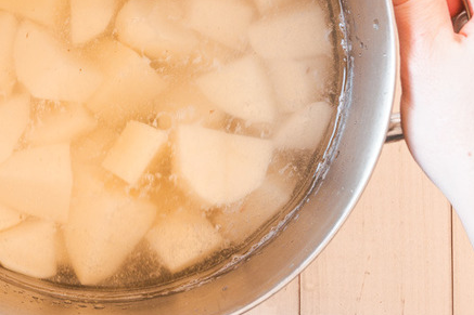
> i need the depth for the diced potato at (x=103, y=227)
42.6cm.
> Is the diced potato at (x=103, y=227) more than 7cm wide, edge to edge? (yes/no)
No.
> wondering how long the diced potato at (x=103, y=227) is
5.3cm.
